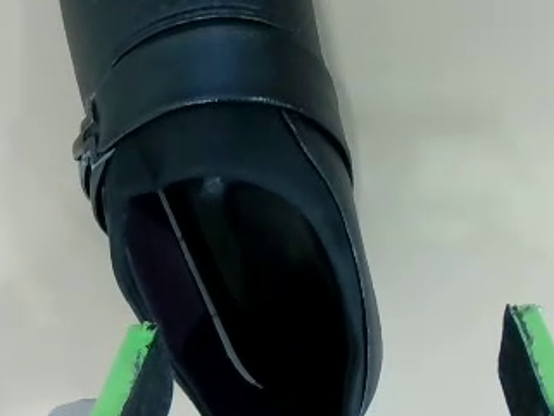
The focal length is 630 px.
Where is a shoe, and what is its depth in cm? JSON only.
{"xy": [209, 111], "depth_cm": 14.4}
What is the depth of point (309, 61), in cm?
16.9
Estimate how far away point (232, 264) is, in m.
0.170
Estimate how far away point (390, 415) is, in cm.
27.4
